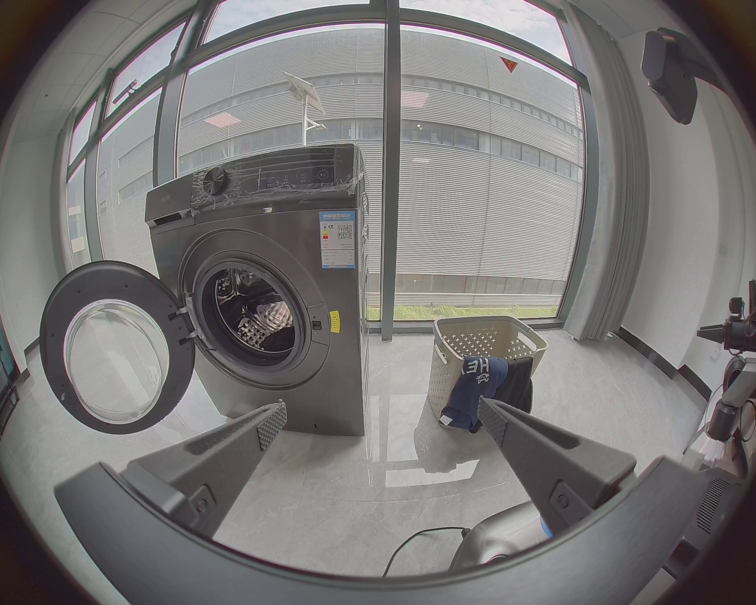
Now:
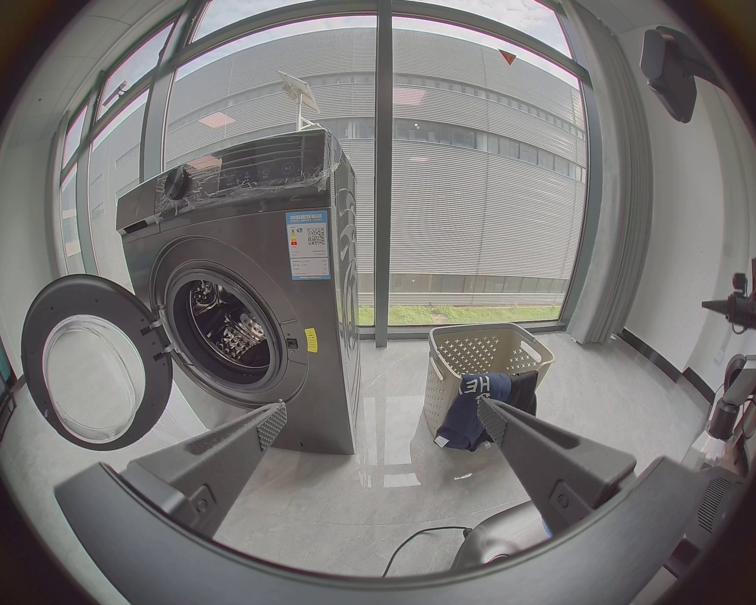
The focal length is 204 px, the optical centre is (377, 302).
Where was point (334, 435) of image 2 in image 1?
[345, 418]
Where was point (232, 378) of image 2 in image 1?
[253, 361]
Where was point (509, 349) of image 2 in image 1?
[507, 340]
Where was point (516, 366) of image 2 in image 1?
[514, 356]
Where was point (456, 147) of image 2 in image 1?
[459, 149]
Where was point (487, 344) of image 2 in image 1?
[486, 335]
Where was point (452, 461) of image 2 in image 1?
[455, 442]
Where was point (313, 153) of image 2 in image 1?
[344, 163]
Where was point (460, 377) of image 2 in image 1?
[462, 359]
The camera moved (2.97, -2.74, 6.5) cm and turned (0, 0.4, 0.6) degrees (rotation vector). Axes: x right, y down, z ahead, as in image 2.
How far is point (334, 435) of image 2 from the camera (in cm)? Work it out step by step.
Match in image 1: (345, 418)
Lens distortion: too large to triangulate
Depth by eye ≈ 51.1 cm
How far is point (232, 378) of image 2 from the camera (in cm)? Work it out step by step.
Match in image 1: (253, 361)
Lens distortion: too large to triangulate
Depth by eye ≈ 45.8 cm
